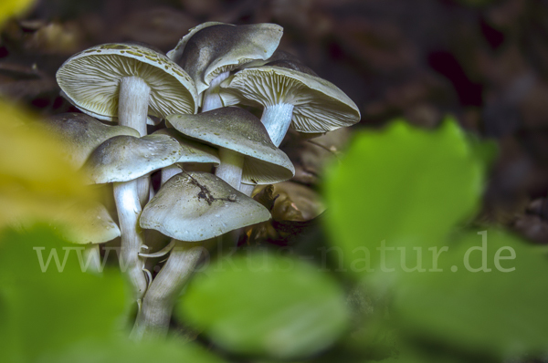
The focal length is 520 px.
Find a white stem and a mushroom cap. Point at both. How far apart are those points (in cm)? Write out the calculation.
White stem: pixel (135, 117), depth ≈ 23.1 cm
Mushroom cap: pixel (119, 64), depth ≈ 22.4 cm
Gap across the image ≈ 2.3 cm
Depth gap = 23.1 - 22.4 = 0.7 cm
Straight-line distance = √(gap across the image² + depth gap²) = √(2.3² + 0.7²) = 2.4 cm
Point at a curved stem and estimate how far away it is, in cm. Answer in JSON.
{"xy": [131, 235], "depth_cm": 21.3}
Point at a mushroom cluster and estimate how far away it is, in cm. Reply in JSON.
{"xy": [187, 142], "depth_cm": 21.4}
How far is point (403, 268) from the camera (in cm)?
7.3
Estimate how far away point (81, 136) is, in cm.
20.1
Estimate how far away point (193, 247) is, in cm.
20.6
